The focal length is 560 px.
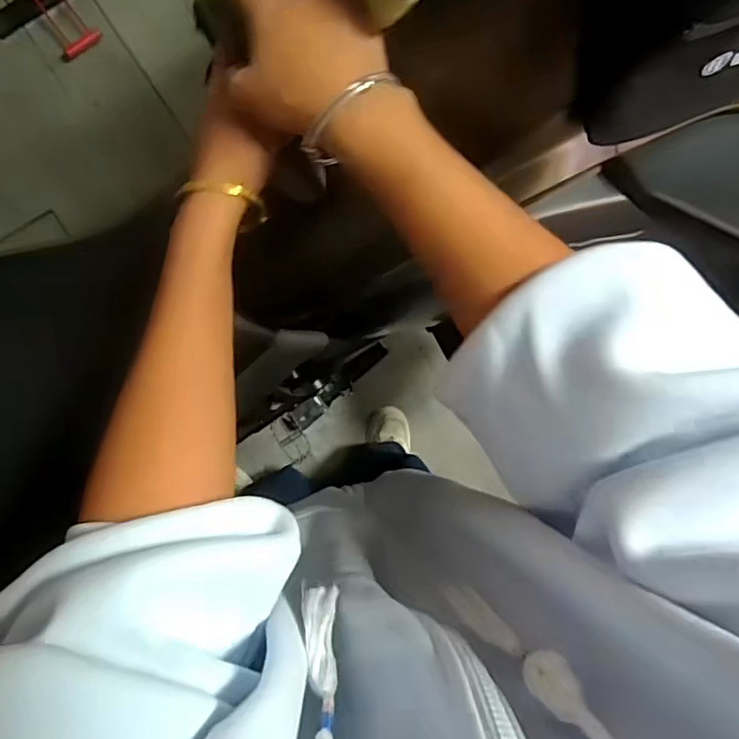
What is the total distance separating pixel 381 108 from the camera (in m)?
0.272

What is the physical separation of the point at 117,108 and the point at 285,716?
1550 mm

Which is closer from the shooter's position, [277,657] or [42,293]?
[277,657]

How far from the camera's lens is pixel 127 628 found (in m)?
0.208

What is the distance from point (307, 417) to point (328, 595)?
3.383 feet

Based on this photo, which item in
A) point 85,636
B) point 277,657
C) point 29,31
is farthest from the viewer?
point 29,31

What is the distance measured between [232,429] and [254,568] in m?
0.079

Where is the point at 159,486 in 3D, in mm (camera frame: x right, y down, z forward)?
(-102, 54, 262)

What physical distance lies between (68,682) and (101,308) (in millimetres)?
517

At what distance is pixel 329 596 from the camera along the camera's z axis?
310mm

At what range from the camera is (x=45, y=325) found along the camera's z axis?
0.545 m

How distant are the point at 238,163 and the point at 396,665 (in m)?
0.279

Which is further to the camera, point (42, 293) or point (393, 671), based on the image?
point (42, 293)

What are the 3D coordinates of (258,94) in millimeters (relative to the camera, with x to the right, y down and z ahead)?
(-63, -156, 295)

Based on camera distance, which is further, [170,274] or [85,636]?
[170,274]

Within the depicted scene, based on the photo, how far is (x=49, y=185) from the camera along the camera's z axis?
4.294 feet

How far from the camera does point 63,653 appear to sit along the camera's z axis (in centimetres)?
18.6

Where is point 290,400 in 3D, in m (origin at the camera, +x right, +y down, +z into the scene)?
(-0.127, 0.042, 0.858)

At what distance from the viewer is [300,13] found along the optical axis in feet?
0.953

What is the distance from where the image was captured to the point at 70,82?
1.310 meters

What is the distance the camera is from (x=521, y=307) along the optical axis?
26.3 cm

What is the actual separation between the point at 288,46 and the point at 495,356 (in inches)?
7.76

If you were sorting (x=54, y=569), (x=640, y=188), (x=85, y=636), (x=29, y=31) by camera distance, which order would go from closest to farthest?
(x=85, y=636)
(x=54, y=569)
(x=640, y=188)
(x=29, y=31)
